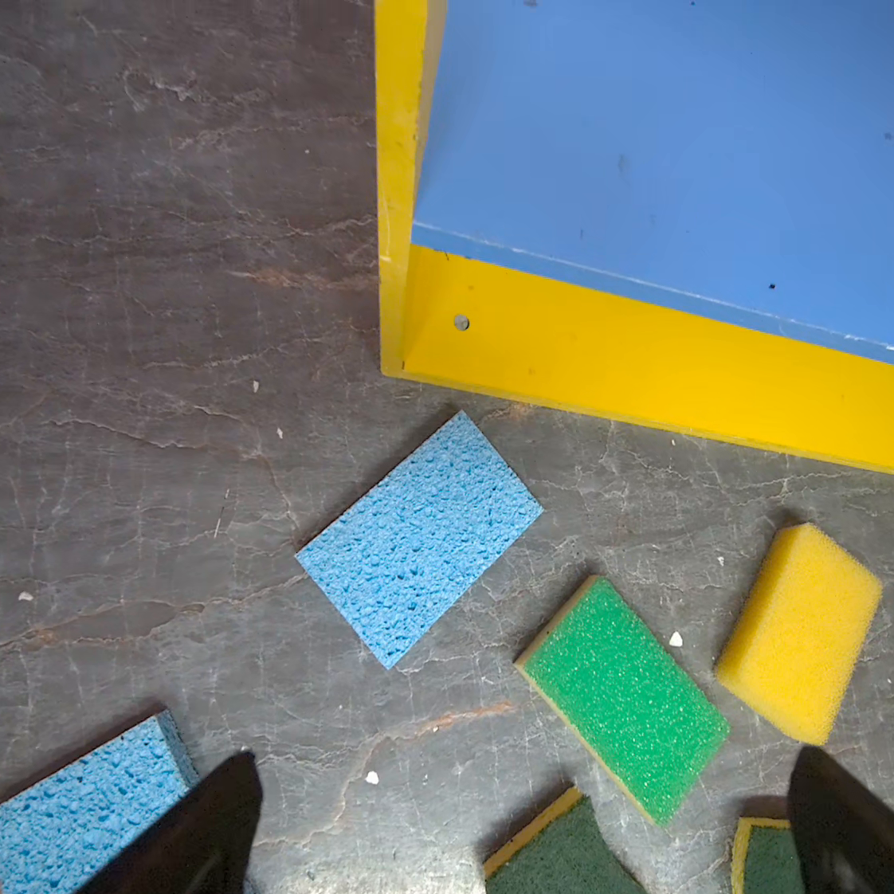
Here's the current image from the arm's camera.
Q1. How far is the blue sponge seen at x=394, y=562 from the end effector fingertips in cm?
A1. about 21.1 centimeters

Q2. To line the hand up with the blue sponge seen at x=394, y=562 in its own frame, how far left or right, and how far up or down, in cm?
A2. 7.0 centimeters left / 8.5 centimeters down

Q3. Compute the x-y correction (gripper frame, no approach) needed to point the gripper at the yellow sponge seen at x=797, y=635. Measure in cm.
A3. 16.9 centimeters right / 14.5 centimeters down

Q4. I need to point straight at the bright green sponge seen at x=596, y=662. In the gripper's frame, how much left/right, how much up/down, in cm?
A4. 4.1 centimeters right / 13.8 centimeters down

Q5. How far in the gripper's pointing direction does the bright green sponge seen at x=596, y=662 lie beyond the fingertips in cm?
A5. about 16.4 centimeters

